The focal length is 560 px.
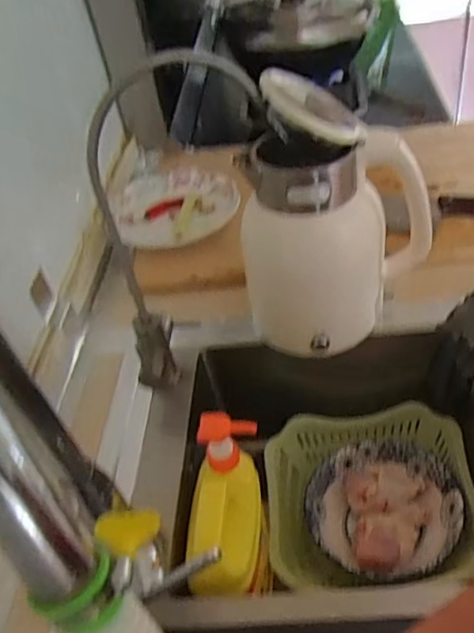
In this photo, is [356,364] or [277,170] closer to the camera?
[277,170]

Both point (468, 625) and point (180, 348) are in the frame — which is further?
point (180, 348)

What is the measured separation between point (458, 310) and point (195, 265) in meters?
0.34

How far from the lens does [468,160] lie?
878 millimetres

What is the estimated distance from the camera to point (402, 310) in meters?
0.73

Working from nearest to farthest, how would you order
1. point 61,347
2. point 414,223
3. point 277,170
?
point 277,170 → point 414,223 → point 61,347

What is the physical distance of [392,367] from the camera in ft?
2.49

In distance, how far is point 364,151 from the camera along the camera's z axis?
574 mm

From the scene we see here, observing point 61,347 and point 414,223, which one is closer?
point 414,223

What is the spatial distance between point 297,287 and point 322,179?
11.5cm

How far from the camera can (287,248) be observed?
59.5 cm

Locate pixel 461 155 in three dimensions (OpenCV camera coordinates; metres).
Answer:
(0.354, -0.247, 0.895)

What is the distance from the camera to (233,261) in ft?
2.44

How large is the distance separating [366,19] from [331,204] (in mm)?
670

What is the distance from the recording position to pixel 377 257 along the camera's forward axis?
620 mm

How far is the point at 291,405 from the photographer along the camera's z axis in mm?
771

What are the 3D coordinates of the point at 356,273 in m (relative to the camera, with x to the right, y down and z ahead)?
(0.133, -0.045, 0.620)

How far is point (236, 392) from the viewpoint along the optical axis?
2.466ft

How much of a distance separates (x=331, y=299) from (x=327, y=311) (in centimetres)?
1.5

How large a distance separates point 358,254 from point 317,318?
3.18 inches

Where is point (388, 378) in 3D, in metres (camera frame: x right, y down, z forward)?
(0.214, 0.087, 0.765)

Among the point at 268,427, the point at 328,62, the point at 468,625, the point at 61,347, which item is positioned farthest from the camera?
the point at 328,62

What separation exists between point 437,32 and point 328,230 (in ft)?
4.82
